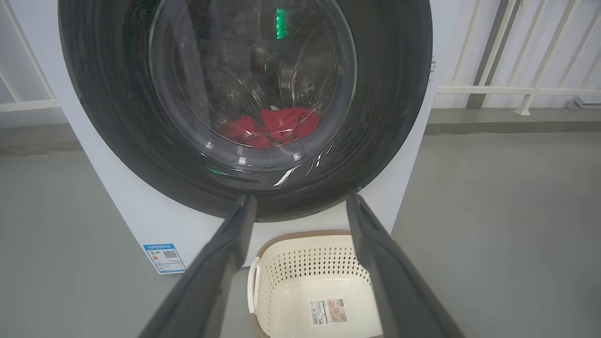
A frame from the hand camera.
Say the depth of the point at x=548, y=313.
about 54.1 cm
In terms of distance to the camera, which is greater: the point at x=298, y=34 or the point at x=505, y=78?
the point at x=505, y=78
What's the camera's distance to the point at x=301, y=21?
about 34.4 cm
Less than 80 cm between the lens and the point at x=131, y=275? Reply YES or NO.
YES
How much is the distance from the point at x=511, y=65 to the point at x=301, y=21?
about 155.7 cm
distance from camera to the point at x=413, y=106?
about 35.3 cm
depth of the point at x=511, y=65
about 124.8 cm
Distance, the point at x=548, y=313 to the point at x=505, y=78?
about 133.1 cm
